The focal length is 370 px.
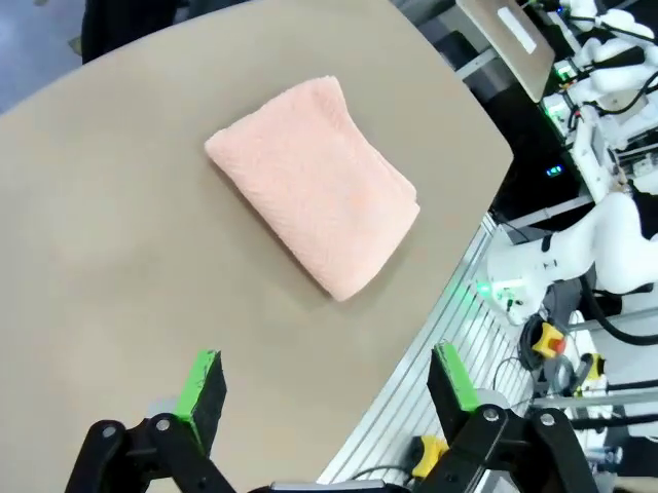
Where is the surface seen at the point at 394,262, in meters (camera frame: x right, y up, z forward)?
(0.099, -0.015, 0.550)

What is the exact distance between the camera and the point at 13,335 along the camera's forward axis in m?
0.273

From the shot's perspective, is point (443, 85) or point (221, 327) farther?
point (443, 85)

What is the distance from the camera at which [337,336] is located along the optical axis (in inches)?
18.48

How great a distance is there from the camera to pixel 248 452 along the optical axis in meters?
0.371

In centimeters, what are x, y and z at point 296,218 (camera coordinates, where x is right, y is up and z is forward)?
(-3.6, 3.9, 42.4)

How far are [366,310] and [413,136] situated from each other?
34.9 cm

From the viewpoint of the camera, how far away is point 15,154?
12.12 inches

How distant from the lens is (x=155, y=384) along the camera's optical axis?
0.342 metres

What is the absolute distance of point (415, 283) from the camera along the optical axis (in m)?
0.562

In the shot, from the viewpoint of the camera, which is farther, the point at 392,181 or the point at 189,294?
the point at 392,181

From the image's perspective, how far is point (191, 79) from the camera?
45.1 centimetres

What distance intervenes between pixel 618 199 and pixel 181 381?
864mm

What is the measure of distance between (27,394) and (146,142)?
31.7 centimetres

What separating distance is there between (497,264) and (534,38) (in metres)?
1.891

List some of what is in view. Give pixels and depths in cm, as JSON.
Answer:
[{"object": "brown table", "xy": [104, 258], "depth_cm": 34.6}, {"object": "towel", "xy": [314, 180], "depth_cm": 44.7}]

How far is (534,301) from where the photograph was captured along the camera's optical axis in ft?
2.732

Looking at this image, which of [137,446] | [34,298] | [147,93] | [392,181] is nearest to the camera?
[137,446]
